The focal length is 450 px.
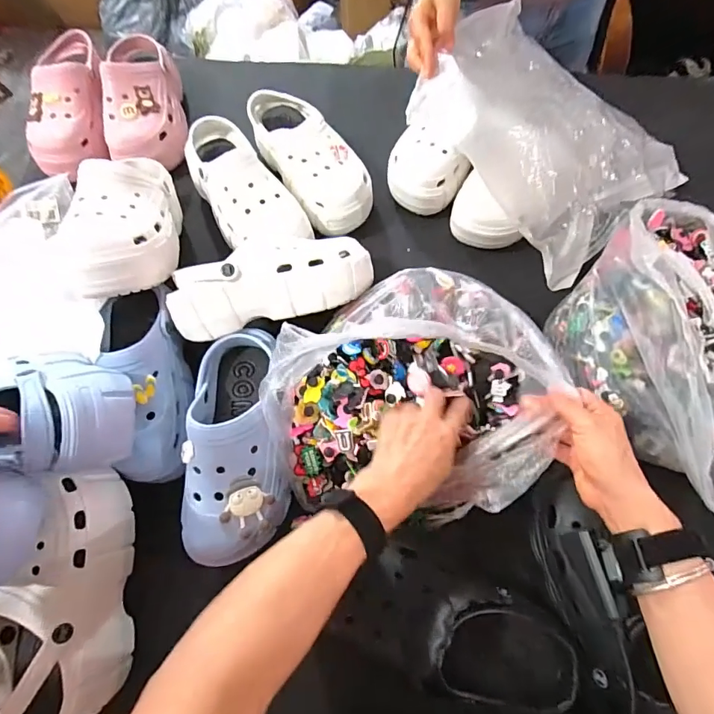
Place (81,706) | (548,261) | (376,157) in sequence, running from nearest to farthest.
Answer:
(81,706), (548,261), (376,157)

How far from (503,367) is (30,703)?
0.533 m

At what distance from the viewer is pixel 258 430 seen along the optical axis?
475 millimetres

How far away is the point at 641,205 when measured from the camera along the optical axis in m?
0.569

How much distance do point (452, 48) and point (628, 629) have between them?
26.36 inches

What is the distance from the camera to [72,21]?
2.011m

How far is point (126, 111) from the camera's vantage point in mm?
676

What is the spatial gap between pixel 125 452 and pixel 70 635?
165mm

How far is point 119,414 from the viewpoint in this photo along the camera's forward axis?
1.391ft

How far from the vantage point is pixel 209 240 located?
69.2 cm

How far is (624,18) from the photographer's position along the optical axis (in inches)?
42.70

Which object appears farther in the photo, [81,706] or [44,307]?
[44,307]

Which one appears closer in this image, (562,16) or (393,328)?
(393,328)

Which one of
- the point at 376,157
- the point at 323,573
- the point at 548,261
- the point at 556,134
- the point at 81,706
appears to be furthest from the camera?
the point at 376,157

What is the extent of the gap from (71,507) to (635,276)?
25.30 inches

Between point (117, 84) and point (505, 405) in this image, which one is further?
point (117, 84)

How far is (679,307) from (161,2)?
6.881 ft

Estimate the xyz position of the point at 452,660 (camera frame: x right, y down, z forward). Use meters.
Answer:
(0.094, 0.298, 0.441)

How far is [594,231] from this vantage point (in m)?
0.621

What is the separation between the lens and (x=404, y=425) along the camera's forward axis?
0.415 meters

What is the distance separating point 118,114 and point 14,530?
1.931ft

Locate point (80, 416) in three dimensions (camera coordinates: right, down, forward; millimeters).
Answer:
(-239, 51, 388)

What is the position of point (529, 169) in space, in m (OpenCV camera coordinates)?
(0.209, -0.228, 0.547)
